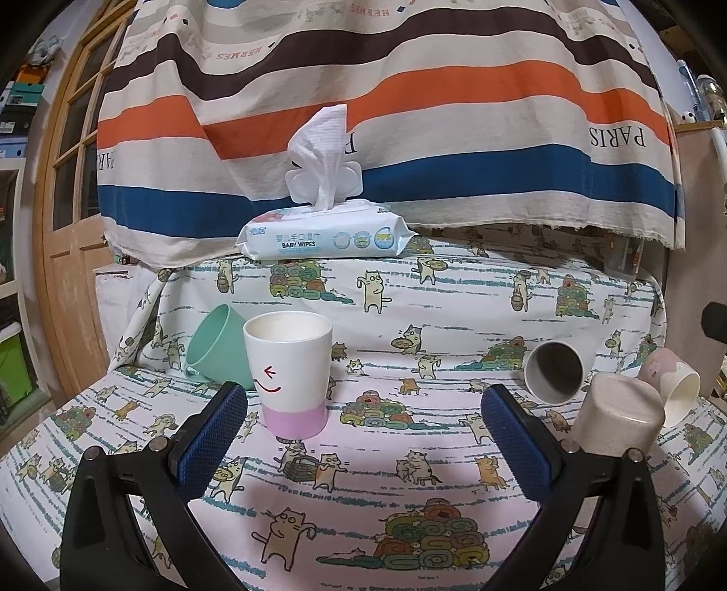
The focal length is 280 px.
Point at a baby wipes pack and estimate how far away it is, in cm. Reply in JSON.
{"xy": [357, 226], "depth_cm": 31.6}
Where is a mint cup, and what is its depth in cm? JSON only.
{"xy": [216, 352], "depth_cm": 26.9}
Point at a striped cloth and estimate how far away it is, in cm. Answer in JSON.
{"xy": [488, 112], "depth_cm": 29.2}
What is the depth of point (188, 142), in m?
0.279
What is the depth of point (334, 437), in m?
0.241
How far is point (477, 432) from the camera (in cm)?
24.2
